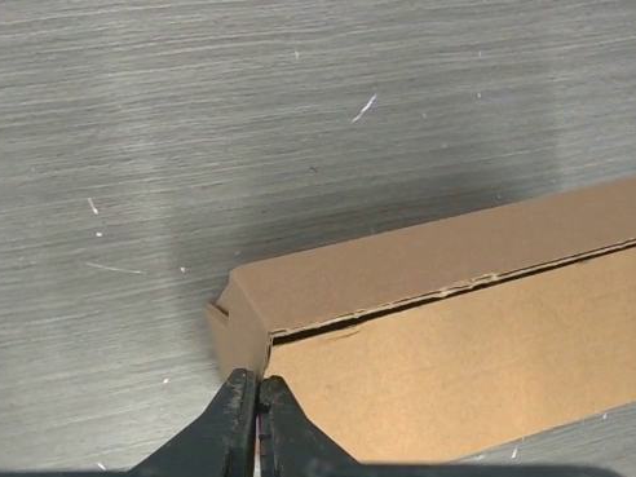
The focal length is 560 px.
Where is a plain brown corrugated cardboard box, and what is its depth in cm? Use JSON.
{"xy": [459, 330], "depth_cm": 19.8}
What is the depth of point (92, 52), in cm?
33.6
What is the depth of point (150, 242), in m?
0.353
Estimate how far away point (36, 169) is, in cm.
33.7
